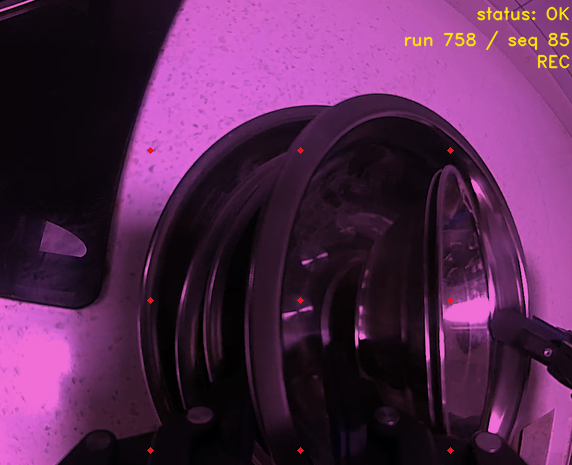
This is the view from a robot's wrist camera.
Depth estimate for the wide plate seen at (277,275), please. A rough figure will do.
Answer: About 0.08 meters
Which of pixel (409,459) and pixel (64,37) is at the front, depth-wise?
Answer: Pixel (409,459)
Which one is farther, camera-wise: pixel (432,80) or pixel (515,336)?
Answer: Pixel (432,80)
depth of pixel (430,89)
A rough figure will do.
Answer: About 0.27 meters
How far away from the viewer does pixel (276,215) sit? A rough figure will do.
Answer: About 0.09 meters
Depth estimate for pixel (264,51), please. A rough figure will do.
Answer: About 0.19 meters
